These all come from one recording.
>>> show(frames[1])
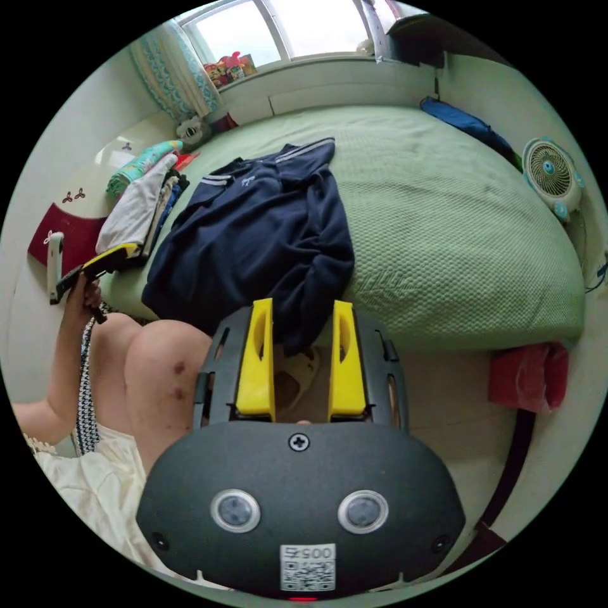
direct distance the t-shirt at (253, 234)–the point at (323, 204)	12.4 cm
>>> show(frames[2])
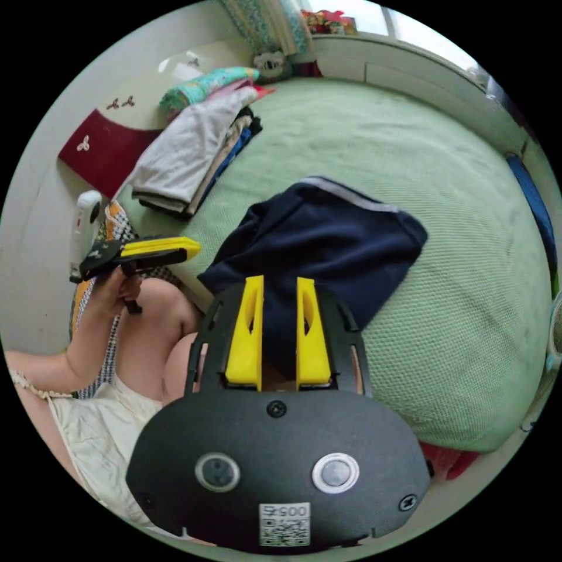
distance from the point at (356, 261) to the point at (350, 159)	25.8 cm
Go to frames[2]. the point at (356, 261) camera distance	20.9 cm
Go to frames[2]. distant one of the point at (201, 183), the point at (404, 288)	the point at (201, 183)
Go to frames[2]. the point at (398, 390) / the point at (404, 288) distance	14.7 cm
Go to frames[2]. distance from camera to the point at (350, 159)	27.9 cm
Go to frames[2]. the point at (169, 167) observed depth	28.0 cm
